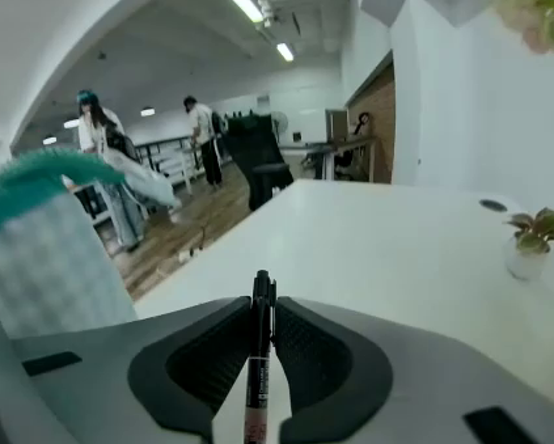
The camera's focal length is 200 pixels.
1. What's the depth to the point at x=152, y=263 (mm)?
1604 mm, roughly.
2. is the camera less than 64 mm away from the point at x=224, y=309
no
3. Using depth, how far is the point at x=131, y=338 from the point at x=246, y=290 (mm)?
That's roughly 171 mm.
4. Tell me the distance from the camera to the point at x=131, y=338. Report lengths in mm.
That's 56 mm.
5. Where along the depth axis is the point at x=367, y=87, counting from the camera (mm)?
Approximately 2307 mm.
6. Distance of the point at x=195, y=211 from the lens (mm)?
Around 2583 mm.
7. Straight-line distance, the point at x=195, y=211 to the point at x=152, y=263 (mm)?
Around 1116 mm.
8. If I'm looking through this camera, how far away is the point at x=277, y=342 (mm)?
About 107 mm.
